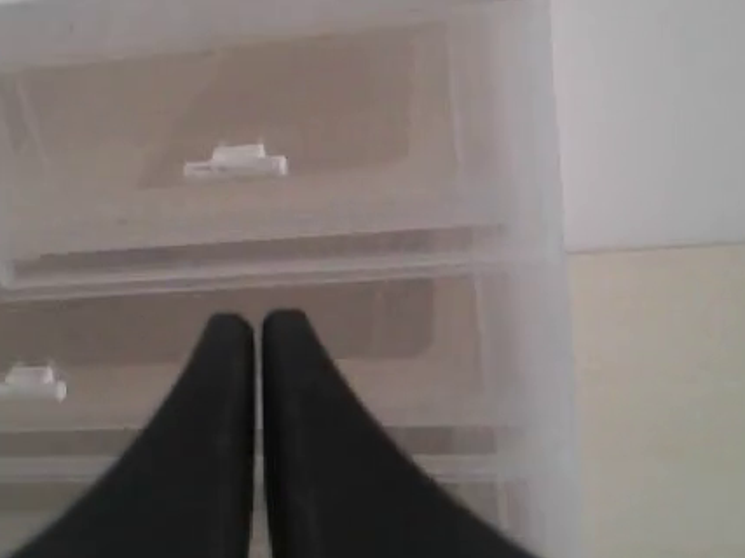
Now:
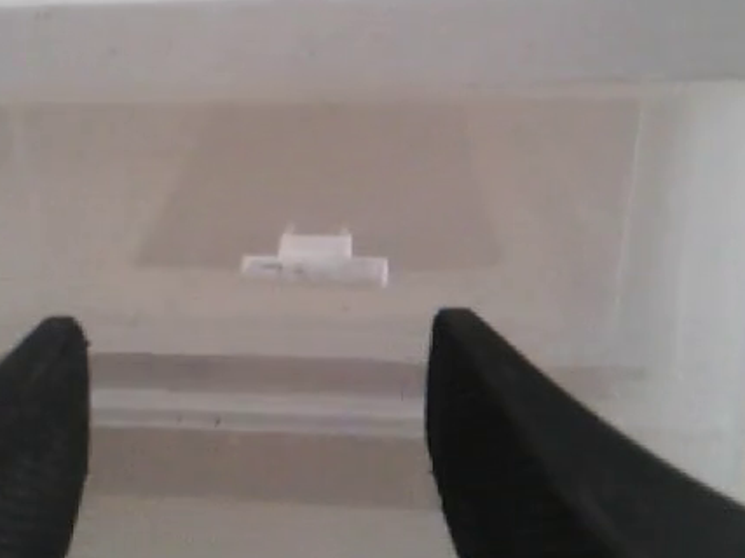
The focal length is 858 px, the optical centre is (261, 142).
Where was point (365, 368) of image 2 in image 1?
[293, 241]
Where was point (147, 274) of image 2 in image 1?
[135, 190]
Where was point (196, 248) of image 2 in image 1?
[167, 166]
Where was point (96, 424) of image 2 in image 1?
[109, 301]
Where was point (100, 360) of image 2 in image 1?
[106, 254]
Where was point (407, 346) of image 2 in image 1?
[324, 222]
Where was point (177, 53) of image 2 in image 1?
[115, 23]
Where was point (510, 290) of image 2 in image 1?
[395, 173]
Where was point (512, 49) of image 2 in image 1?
out of view
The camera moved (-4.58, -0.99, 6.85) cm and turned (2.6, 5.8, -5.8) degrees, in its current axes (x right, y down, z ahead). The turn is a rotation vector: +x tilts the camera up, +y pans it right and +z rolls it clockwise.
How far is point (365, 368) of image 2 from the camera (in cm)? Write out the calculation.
In image 1: (293, 241)
Lens distortion: small
Without the rotation = (293, 241) rotated by (-2.6, -5.8, 5.8) degrees = (194, 279)
Disparity in x = 194 - 365 = -171 px
Pixels from centre = 194 - 261 = -67 px
Depth = (focal length · move right - pixels from centre · move ahead) / disparity = (858 · (-4.58) - (-67) · 6.85) / (-171) = (-3929.64 - (-458.95)) / (-171) = -3470.69 / (-171) = 20.3 cm
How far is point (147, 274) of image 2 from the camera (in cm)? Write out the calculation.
In image 1: (135, 190)
Lens distortion: small
Without the rotation = (135, 190) rotated by (-2.6, -5.8, 5.8) degrees = (38, 213)
Disparity in x = 38 - 147 = -109 px
Pixels from centre = 38 - 261 = -223 px
Depth = (focal length · move right - pixels from centre · move ahead) / disparity = (858 · (-4.58) - (-223) · 6.85) / (-109) = (-3929.64 - (-1527.55)) / (-109) = -2402.09 / (-109) = 22.0 cm
